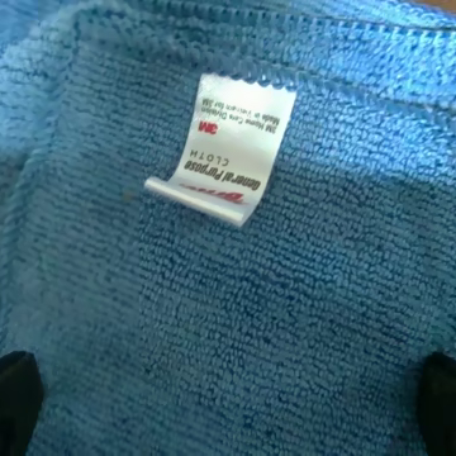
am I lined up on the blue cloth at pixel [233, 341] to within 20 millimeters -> yes
